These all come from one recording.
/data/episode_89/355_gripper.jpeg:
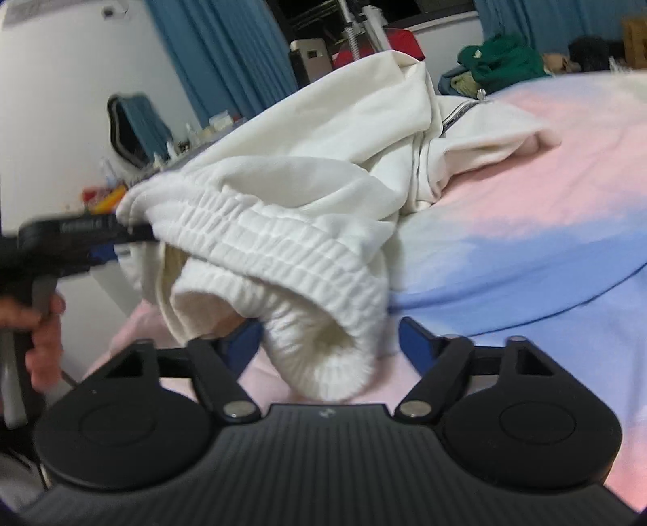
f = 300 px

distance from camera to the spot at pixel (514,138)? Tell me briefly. About 0.26 metres.
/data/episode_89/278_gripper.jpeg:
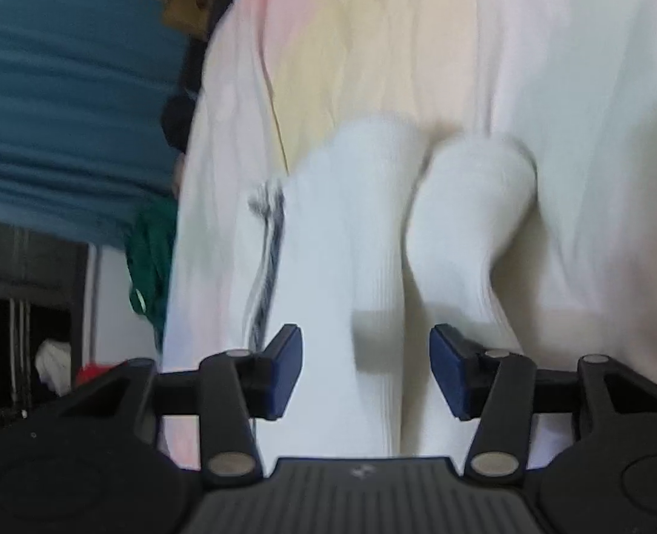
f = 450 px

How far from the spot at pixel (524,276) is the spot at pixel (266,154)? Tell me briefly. 0.29 metres
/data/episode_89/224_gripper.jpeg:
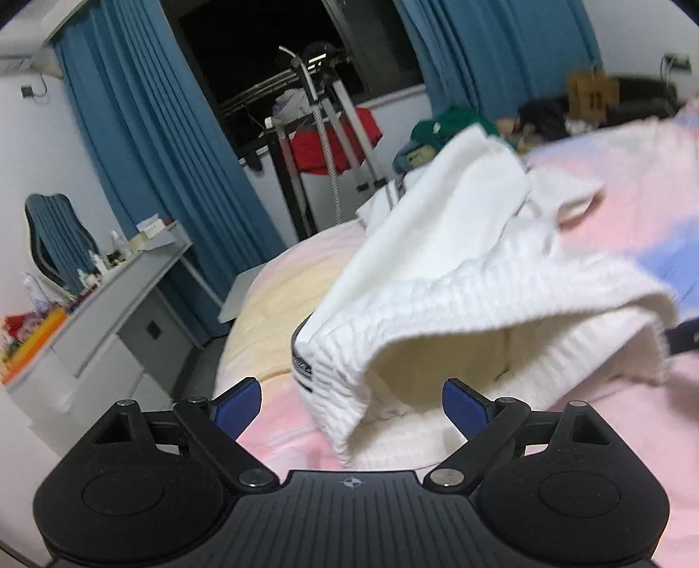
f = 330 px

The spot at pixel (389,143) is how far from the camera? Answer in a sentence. It's 1.59 metres away.
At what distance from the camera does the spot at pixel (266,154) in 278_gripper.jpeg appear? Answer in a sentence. It's roughly 0.38 metres from the lens.
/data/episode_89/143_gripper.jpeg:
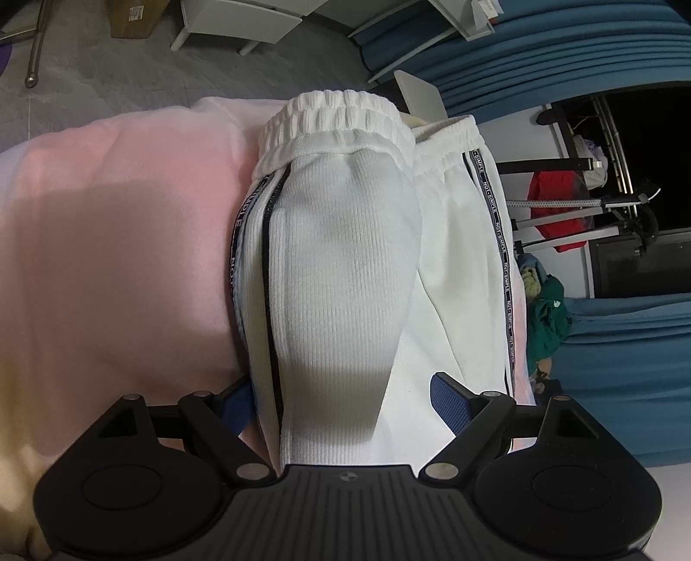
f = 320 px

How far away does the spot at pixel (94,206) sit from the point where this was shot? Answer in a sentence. I'd estimate 0.11 metres.
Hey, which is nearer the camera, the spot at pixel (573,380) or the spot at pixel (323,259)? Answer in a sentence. It's the spot at pixel (323,259).
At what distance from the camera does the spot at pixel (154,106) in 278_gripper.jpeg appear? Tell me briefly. 1.56 metres or so.
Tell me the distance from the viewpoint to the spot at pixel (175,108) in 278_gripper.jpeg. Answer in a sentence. Its depth is about 1.23 metres.
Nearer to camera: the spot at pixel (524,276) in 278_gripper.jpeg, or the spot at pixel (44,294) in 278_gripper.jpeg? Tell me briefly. Looks like the spot at pixel (524,276) in 278_gripper.jpeg.
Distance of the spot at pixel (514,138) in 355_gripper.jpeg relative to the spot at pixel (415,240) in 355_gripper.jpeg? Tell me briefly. 0.16 metres
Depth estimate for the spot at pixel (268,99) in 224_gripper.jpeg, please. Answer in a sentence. Its depth is about 1.81 metres.
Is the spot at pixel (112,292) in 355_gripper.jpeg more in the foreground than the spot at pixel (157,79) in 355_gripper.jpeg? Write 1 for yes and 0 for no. 1
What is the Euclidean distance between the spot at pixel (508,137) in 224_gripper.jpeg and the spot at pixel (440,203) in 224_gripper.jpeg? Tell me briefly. Approximately 1.30 metres.
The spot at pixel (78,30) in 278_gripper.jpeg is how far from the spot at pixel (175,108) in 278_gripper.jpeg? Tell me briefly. Estimated: 0.69 metres.
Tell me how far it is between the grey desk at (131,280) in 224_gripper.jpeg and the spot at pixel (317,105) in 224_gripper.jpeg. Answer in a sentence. I'd say 0.98 metres.
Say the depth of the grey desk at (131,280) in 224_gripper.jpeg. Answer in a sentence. The grey desk at (131,280) in 224_gripper.jpeg sits about 1.09 metres away.
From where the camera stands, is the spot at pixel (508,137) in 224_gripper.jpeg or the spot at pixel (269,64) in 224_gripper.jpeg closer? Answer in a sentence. It looks like the spot at pixel (508,137) in 224_gripper.jpeg is nearer.
